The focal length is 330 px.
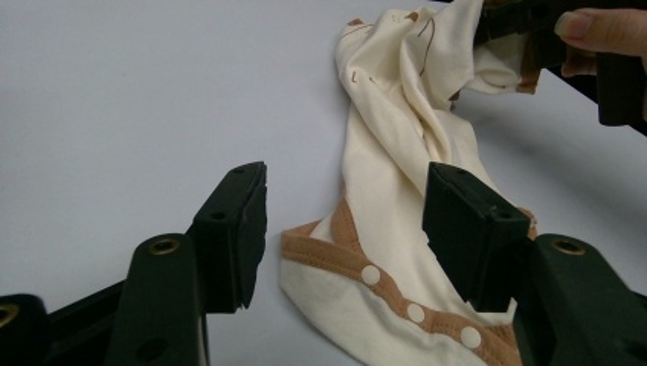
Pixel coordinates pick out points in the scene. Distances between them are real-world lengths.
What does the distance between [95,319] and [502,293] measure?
0.289ft

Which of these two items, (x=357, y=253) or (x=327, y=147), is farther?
(x=327, y=147)

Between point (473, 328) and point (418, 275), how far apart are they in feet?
0.118

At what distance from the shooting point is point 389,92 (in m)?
0.252

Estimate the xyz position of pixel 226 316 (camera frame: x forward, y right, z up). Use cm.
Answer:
(14.2, -4.2, -5.7)

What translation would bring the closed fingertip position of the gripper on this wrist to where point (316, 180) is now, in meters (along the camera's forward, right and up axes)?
(0.090, -0.014, 0.009)

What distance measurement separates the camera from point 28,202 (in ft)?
0.494

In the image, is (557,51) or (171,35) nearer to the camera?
(557,51)

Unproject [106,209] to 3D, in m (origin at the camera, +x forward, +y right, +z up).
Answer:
(0.158, -0.104, -0.013)

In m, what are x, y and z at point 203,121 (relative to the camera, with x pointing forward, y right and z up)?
(0.211, -0.076, 0.040)

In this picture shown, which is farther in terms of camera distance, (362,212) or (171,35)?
(171,35)

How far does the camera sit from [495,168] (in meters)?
0.259

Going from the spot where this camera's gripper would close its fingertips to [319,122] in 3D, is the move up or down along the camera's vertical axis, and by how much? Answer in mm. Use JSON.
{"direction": "up", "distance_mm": 51}

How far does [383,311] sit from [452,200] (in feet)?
0.300

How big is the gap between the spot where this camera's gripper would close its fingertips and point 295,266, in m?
0.063

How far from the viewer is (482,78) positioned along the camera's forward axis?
0.822 feet

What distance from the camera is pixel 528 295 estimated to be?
0.069 metres

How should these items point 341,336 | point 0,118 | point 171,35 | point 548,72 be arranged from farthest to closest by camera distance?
point 548,72 > point 171,35 > point 0,118 > point 341,336

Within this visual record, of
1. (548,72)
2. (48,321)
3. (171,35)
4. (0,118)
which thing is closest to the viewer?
(48,321)

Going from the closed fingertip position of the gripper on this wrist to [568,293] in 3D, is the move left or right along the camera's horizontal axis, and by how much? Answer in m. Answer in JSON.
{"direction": "right", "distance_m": 0.033}

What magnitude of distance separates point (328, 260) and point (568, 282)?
0.107 metres

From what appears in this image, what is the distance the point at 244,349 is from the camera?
0.445 ft

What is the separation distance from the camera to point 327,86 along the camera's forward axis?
0.271 m

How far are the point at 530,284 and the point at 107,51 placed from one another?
0.277m

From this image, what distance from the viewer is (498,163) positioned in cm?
26.4

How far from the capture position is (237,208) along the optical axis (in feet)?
0.252

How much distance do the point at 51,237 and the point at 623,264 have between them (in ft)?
1.114
